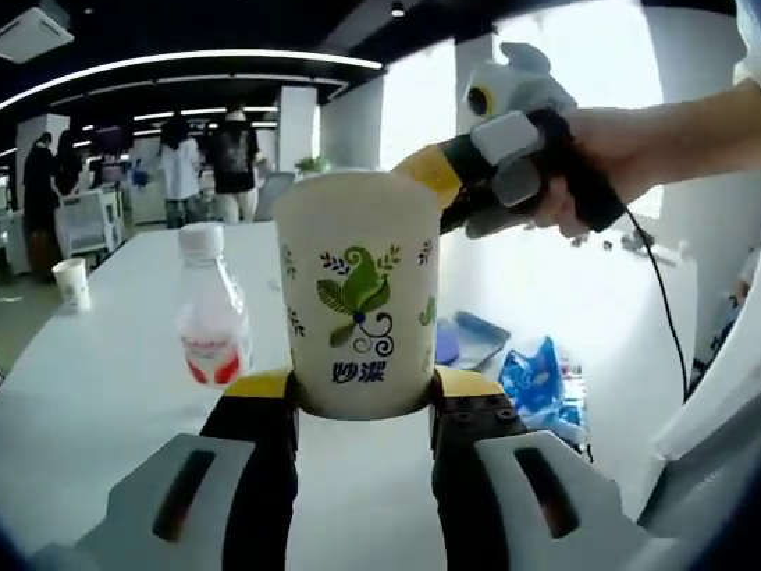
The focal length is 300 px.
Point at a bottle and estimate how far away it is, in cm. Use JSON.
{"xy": [212, 316], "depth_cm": 17.6}
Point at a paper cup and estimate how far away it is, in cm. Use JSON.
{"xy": [358, 230], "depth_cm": 8.1}
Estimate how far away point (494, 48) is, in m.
2.340
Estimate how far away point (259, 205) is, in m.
1.757
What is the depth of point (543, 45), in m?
1.851
